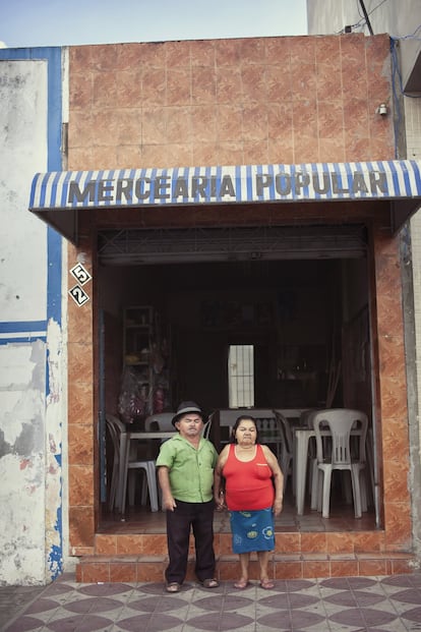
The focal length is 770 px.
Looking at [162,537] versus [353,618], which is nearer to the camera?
[353,618]

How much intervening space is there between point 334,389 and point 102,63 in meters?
7.25

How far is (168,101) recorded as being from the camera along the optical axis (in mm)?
7348

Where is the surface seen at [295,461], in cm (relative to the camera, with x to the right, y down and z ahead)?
(101, 173, 911)

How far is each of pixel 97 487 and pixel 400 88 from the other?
4712 millimetres

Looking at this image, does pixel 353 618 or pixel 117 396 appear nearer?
pixel 353 618

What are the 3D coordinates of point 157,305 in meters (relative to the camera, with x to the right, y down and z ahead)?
(-1.05, -0.20, 15.13)

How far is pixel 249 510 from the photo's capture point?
6355 millimetres

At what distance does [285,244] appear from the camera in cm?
746

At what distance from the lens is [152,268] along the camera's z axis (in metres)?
14.8

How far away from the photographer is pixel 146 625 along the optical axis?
553cm

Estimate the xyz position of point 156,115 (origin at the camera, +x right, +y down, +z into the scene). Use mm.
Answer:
(-521, -1917, 7344)

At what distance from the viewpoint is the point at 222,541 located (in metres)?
6.95

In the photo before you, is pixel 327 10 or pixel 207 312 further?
pixel 207 312

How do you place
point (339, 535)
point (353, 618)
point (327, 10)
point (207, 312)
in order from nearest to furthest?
point (353, 618), point (339, 535), point (327, 10), point (207, 312)

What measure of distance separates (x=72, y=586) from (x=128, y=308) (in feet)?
18.1

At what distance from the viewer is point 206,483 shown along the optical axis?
6.52 metres

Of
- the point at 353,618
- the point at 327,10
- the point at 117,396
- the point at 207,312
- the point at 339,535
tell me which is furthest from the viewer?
the point at 207,312

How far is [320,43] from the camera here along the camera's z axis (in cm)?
733

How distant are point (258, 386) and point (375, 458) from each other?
914cm

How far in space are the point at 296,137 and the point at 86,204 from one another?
2217 mm

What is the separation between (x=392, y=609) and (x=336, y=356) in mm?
7819

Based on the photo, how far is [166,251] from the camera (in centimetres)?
752
